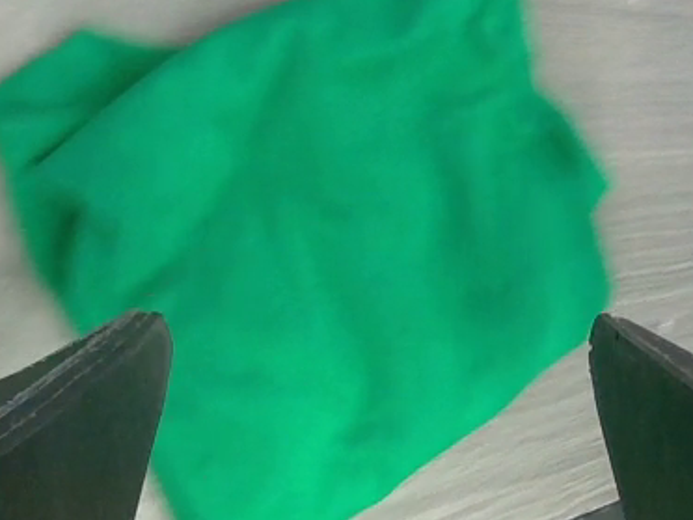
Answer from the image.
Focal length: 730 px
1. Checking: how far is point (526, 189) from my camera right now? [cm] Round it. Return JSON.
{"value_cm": 31}
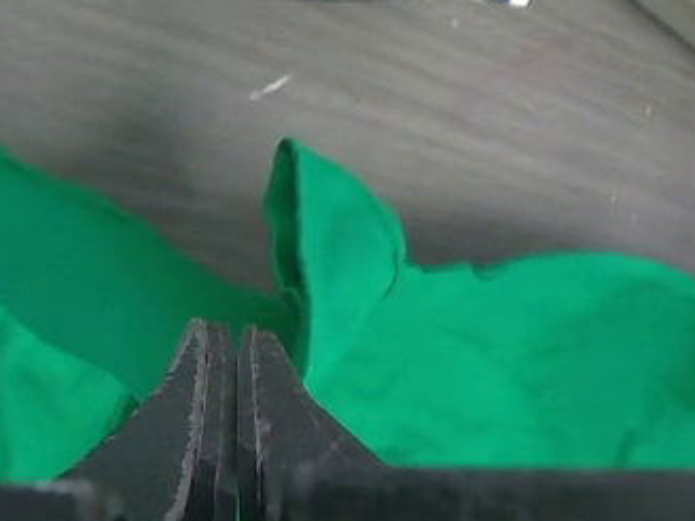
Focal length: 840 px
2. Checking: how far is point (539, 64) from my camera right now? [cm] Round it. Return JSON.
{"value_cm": 46}
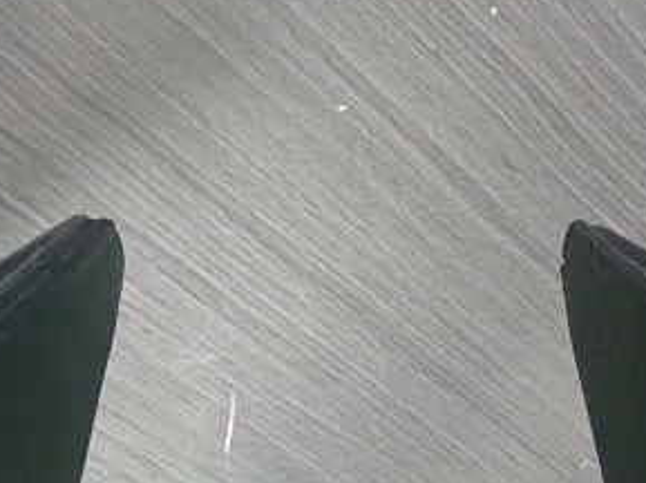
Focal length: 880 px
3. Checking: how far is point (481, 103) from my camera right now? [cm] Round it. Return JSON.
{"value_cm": 34}
